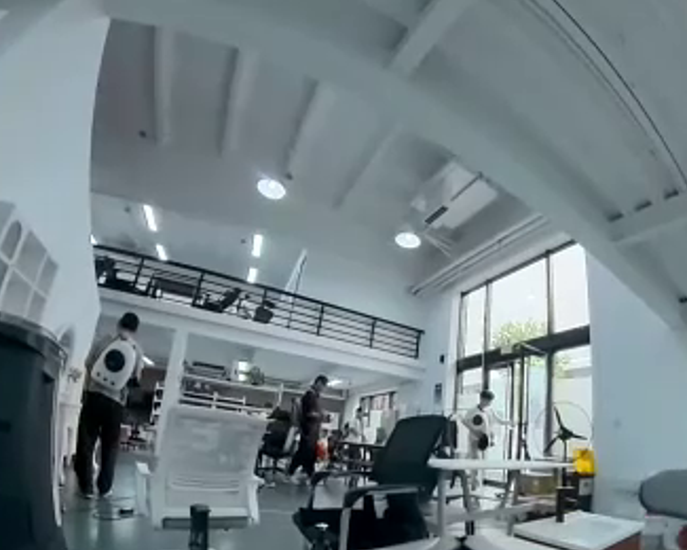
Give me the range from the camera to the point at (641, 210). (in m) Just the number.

1.63

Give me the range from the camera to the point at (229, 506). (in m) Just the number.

1.20

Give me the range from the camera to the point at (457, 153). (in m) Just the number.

1.60

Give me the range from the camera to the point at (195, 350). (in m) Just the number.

6.15

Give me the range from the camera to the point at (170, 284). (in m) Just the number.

6.06

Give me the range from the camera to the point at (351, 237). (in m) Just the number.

7.05

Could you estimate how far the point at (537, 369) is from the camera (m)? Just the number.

3.96

